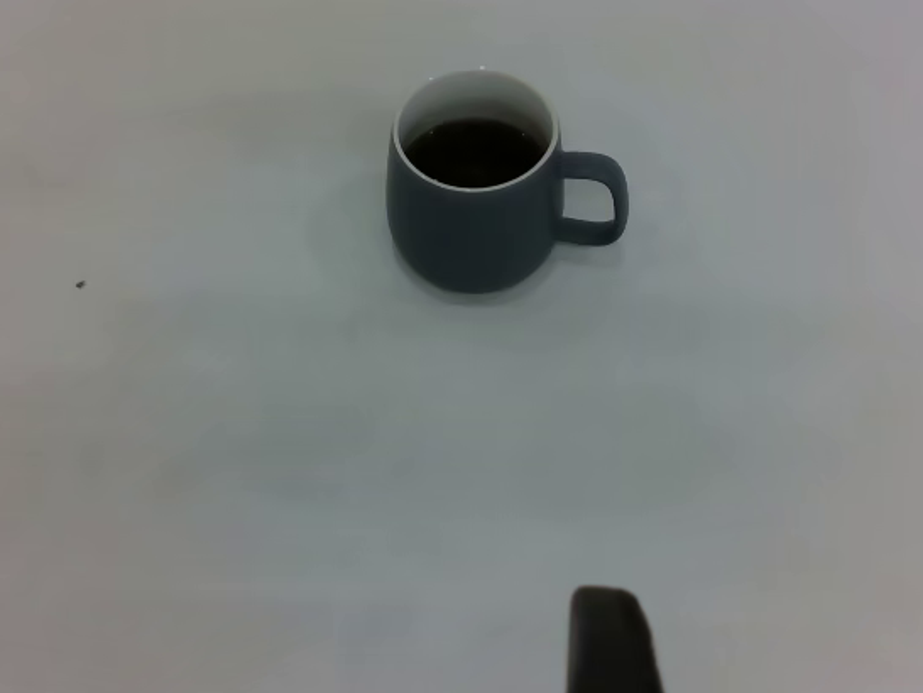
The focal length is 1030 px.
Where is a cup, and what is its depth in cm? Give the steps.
Position in the image: (470, 240)
Opposite edges: (451, 74), (535, 270)
Span in the image = √((535 - 451)² + (270 - 74)²) = 213 px
Real span ≈ 10.8 cm
Depth = focal length × real span / span in the image = 1030 × 10.8 / 213 = 52.2 cm
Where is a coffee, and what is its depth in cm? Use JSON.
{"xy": [474, 152], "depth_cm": 53.8}
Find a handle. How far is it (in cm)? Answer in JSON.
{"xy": [602, 169], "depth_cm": 53.2}
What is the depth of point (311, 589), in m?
0.466
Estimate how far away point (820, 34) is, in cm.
63.4
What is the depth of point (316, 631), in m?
0.457
